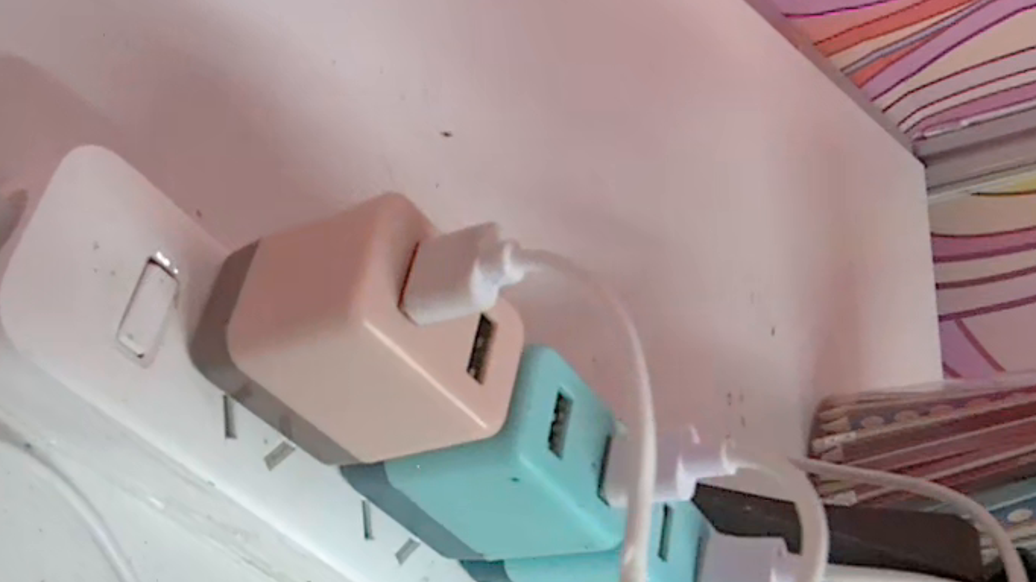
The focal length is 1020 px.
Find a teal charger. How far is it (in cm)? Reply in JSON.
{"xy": [509, 494], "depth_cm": 19.3}
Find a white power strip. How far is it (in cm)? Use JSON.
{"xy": [63, 330], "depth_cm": 16.5}
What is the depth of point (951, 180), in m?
0.72
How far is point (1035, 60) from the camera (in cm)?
61.2
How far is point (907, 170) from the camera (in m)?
0.64
